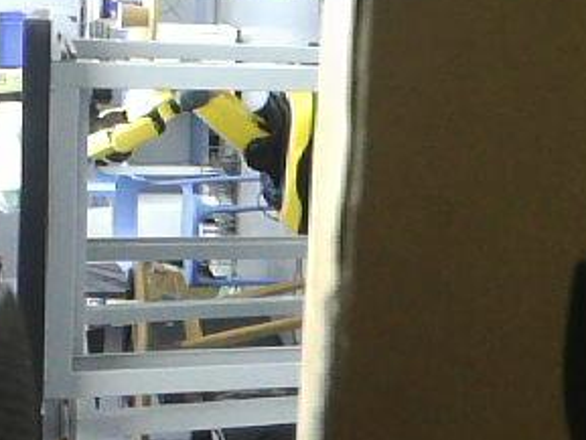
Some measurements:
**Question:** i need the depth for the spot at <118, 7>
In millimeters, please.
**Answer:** 3343 mm

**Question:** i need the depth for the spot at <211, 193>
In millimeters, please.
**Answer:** 5020 mm

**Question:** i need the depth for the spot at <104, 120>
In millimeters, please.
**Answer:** 3453 mm

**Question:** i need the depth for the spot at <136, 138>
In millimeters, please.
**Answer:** 3364 mm

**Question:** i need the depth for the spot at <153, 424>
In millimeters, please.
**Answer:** 1969 mm

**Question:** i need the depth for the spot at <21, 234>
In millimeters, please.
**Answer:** 1765 mm

